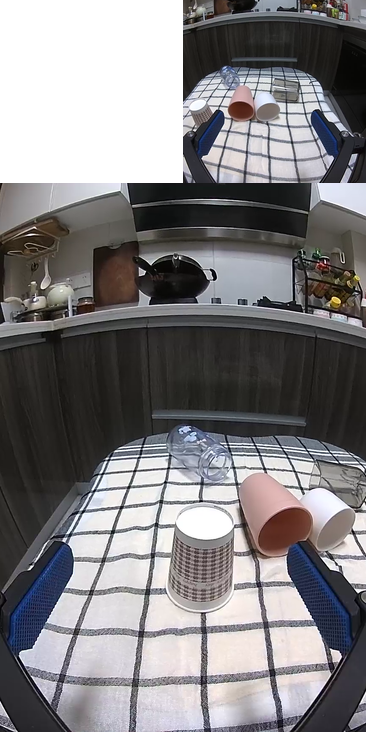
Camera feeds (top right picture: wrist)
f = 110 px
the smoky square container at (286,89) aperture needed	9.3 centimetres
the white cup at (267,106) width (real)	6.2 centimetres
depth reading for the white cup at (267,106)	27.4 centimetres
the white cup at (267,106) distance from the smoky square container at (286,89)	11.1 centimetres
